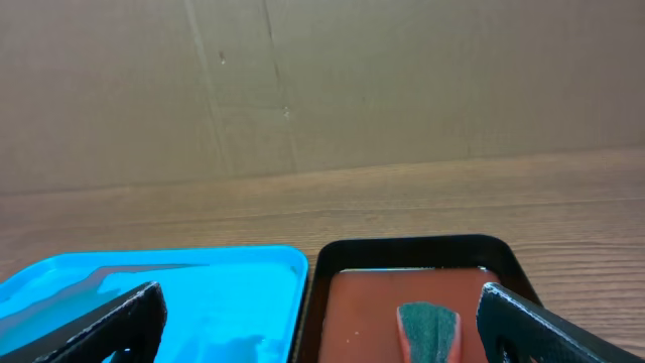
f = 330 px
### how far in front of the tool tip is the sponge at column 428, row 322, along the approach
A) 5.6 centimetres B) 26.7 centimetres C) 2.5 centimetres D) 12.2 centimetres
D

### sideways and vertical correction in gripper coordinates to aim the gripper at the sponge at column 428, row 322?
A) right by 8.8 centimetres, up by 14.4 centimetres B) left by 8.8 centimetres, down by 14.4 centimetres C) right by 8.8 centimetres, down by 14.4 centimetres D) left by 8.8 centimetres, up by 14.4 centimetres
C

